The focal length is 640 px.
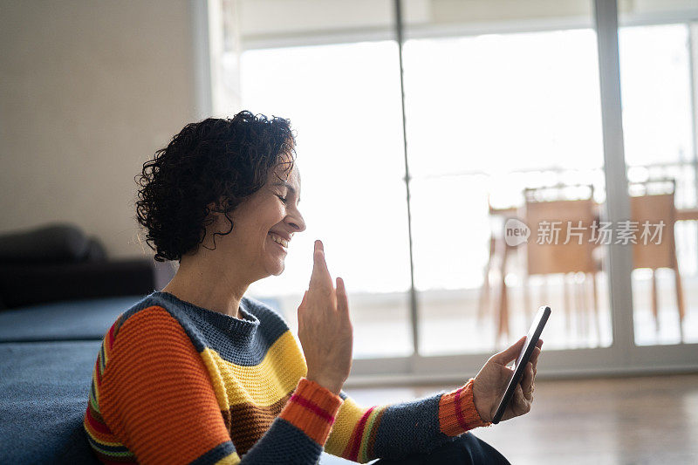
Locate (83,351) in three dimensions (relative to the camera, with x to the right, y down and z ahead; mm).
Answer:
(-732, 327, 1755)

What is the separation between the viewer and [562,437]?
7.60 ft

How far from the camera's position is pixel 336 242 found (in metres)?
4.58

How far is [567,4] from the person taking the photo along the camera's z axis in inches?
133

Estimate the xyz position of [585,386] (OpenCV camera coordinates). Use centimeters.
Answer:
(112, 73, 303)

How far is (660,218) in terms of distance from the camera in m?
3.33

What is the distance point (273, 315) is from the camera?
1.21m

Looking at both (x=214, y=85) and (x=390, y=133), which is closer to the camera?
(x=214, y=85)

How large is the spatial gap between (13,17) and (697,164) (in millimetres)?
3683

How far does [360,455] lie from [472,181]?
358 centimetres

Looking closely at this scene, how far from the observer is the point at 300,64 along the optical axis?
424 cm

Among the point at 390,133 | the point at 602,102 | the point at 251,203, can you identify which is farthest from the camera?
the point at 390,133

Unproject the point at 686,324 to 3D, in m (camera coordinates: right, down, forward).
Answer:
(1.92, 0.52, 3.62)

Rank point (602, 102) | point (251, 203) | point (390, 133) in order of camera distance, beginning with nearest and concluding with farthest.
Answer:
point (251, 203) → point (602, 102) → point (390, 133)

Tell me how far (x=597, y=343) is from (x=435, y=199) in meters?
1.75

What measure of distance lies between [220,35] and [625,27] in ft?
7.01

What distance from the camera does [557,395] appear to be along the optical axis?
113 inches

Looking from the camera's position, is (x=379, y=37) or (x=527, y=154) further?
(x=379, y=37)

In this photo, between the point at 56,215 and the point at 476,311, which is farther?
the point at 476,311

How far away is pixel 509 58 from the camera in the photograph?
3596 mm

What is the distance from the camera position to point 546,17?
3.42 m

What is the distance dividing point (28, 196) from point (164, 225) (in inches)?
109

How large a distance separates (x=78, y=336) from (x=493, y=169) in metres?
2.91
